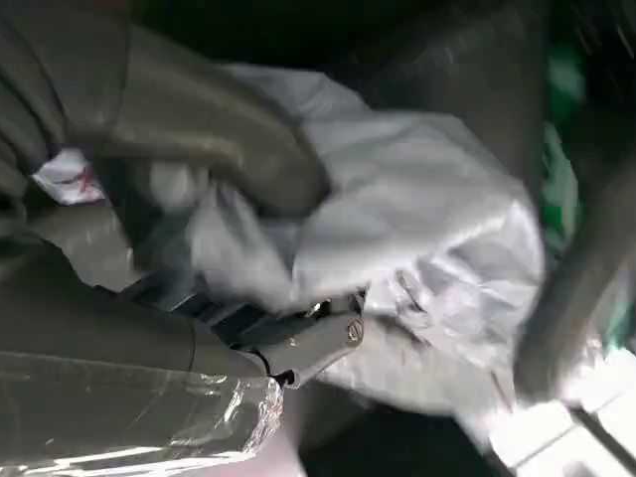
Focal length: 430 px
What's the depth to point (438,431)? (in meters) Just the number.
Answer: 0.369
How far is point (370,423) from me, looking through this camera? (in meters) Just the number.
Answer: 0.394
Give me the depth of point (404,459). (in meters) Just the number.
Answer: 0.362
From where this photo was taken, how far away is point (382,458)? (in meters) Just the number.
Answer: 0.369
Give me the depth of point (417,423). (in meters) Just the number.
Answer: 0.379
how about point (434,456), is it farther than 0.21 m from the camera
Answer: Yep
